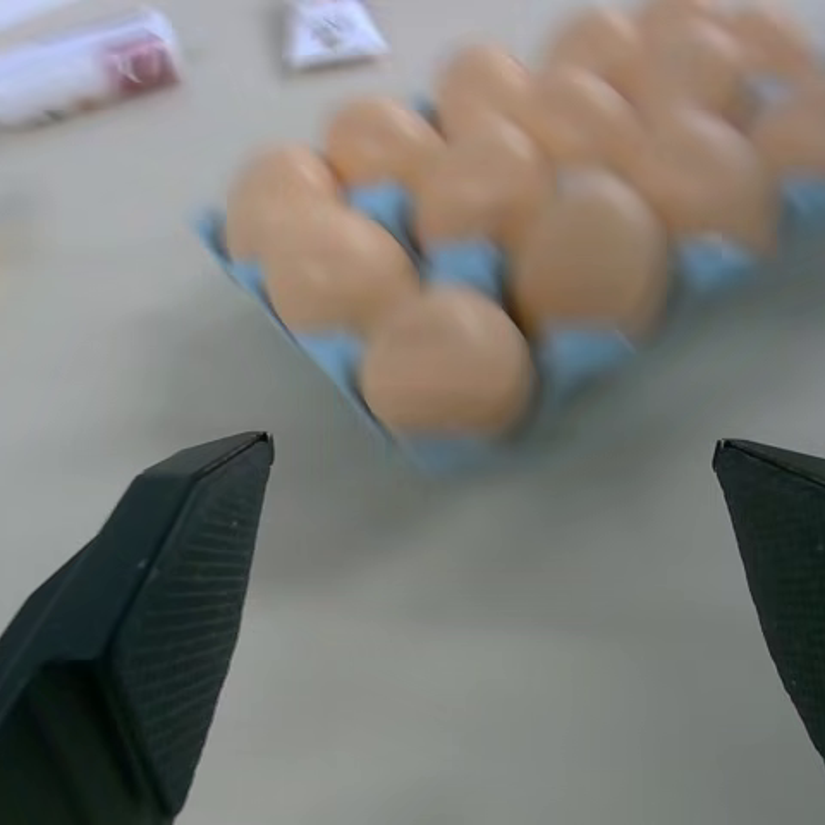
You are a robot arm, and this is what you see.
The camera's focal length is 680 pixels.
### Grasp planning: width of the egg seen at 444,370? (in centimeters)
approximately 3.9 cm

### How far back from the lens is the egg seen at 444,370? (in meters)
approximately 0.154 m

